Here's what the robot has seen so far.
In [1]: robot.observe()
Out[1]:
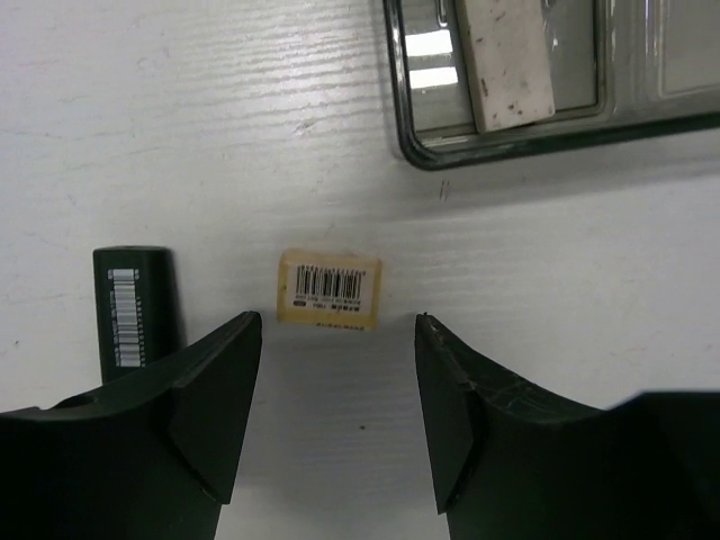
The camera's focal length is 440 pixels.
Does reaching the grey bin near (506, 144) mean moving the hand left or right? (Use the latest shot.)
right
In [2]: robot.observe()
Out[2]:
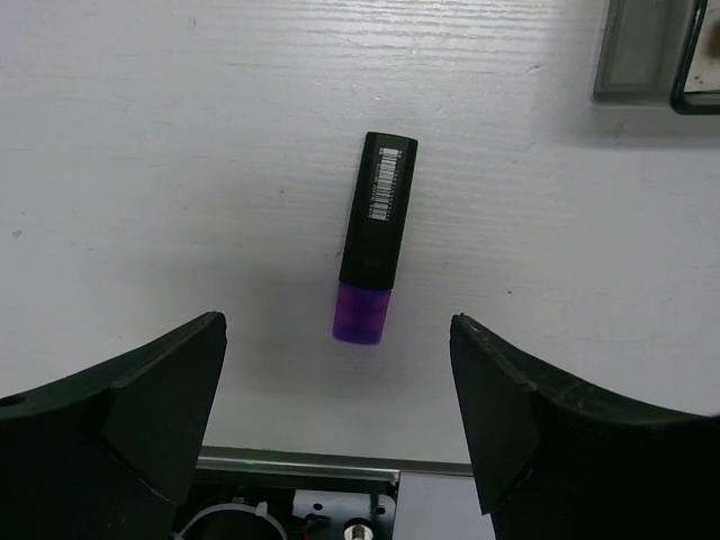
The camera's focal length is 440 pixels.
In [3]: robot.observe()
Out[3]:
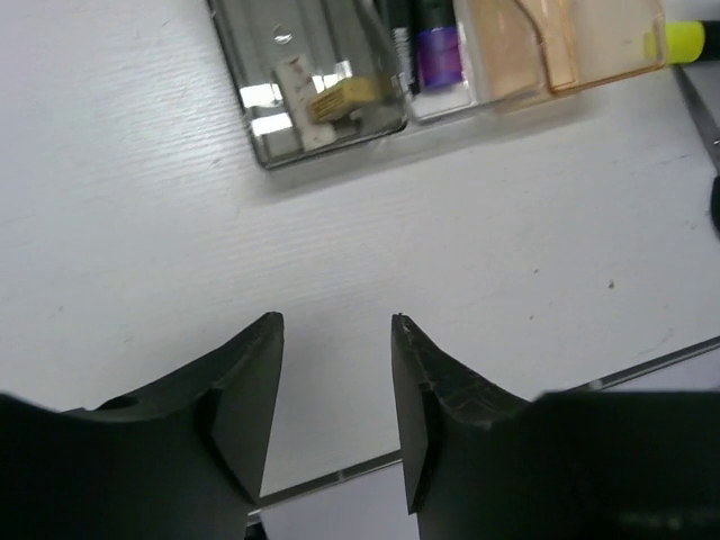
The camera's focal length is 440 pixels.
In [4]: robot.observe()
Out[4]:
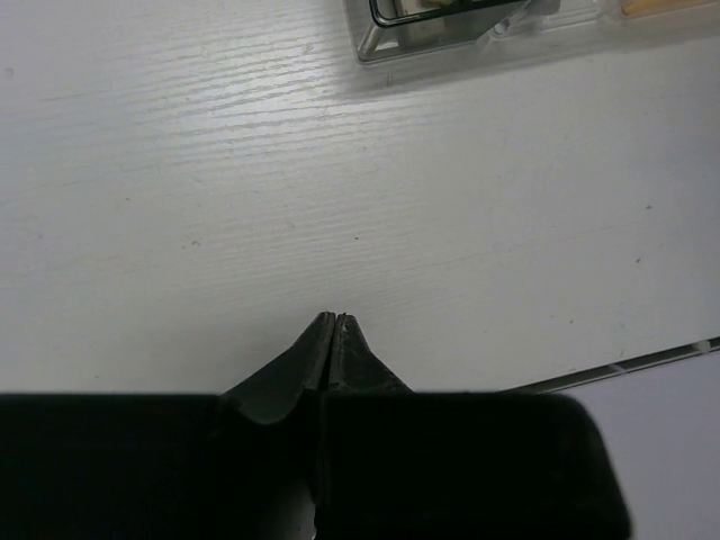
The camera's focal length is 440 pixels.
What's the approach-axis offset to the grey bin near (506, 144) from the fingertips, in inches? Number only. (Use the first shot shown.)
1.5
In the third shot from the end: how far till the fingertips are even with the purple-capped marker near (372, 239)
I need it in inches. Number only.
2.5
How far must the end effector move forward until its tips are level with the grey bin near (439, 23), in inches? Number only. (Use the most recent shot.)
5.5
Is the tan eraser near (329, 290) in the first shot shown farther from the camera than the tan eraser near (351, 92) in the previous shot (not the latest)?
no
